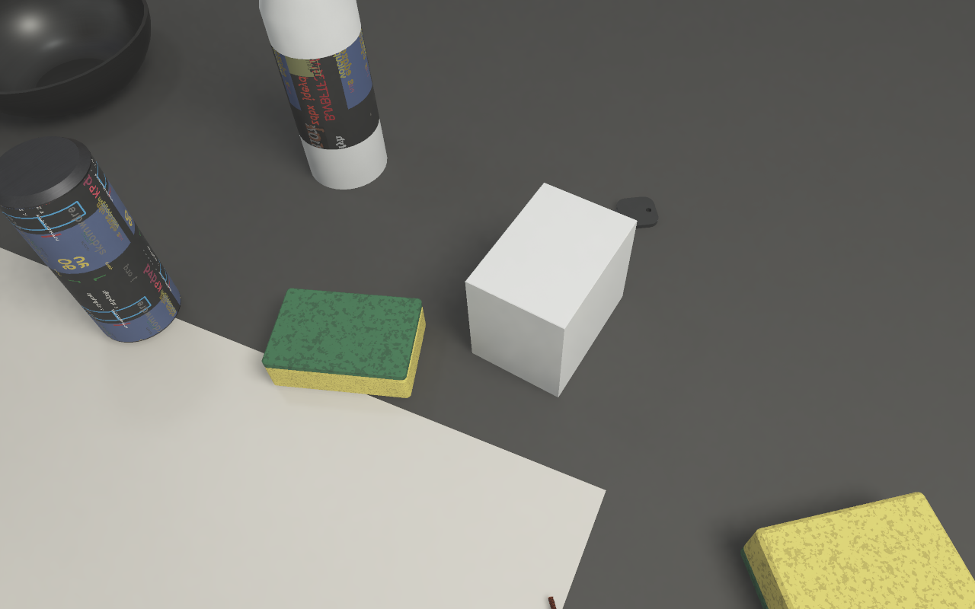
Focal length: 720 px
the key at (638, 211) distance to camera: 0.520 metres
shallower of the block at (549, 287) and point (336, 87): the block at (549, 287)
distance the sponge at (346, 342) to point (459, 294): 0.090 metres
distance camera to the can at (87, 237): 0.393 metres
point (694, 581)-to-sponge at (346, 342) depth gap: 0.059 metres
range to point (190, 595): 0.377 metres
